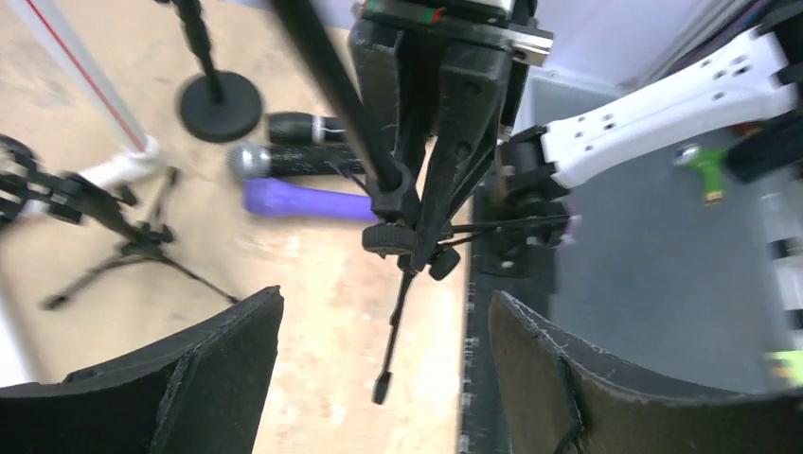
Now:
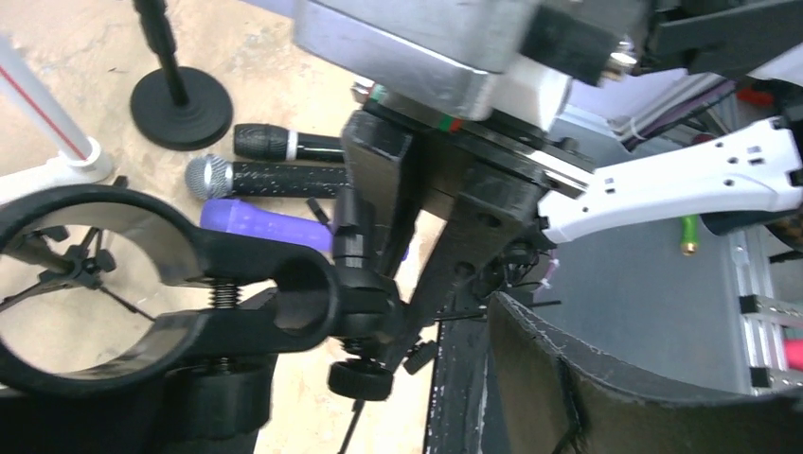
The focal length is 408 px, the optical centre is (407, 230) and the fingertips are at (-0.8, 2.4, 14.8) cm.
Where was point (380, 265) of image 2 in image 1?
[394, 159]
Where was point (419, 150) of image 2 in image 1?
[412, 51]
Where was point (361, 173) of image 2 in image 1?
[367, 76]
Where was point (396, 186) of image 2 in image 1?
[396, 79]
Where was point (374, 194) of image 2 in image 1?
[380, 94]
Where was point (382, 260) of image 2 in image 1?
[395, 157]
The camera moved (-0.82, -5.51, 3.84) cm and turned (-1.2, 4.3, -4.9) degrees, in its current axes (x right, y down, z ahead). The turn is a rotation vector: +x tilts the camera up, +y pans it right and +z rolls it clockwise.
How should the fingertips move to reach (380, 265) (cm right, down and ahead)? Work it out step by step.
Match in image 1: (394, 159)
Lens distortion: small
With the camera's turn undone = (394, 159) rotated by (1.2, -4.3, 4.9) degrees = (370, 148)
Disparity in y = 148 - 265 = -117 px
Pixels from centre = 148 - 230 = -82 px
Depth = (focal length * move down - pixels from centre * move ahead) / disparity = (408 * (-5.51) - (-82) * 3.84) / (-117) = (-2248.08 - (-314.88)) / (-117) = -1933.2 / (-117) = 16.5 cm
Right of the camera = (x - centre x) * depth / focal length = (380 - 407) * 16.5 / 408 = -1.1 cm
Down from the camera = (y - centre y) * depth / focal length = (265 - 230) * 16.5 / 408 = 1.4 cm
Offset = (right, down, depth) - fingertips = (-1.1, 1.4, 16.5) - (-0.8, 2.4, 14.8) = (-0.3, -1.0, 1.7) cm
Between the fingers? no
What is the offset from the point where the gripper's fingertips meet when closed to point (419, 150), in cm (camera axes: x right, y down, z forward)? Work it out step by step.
Match in image 1: (412, 51)
Lens distortion: small
With the camera's turn undone = (412, 51) rotated by (1.2, -4.3, 4.9) degrees = (397, 40)
Disparity in y = 40 - 150 = -110 px
Pixels from centre = 40 - 230 = -190 px
Depth = (focal length * move down - pixels from centre * move ahead) / disparity = (408 * (-5.51) - (-190) * 3.84) / (-110) = (-2248.08 - (-729.6)) / (-110) = -1518.48 / (-110) = 13.8 cm
Right of the camera = (x - centre x) * depth / focal length = (419 - 407) * 13.8 / 408 = 0.4 cm
Down from the camera = (y - centre y) * depth / focal length = (150 - 230) * 13.8 / 408 = -2.7 cm
Offset = (right, down, depth) - fingertips = (0.4, -2.7, 13.8) - (-0.8, 2.4, 14.8) = (1.2, -5.1, -1.0) cm
Between the fingers? no
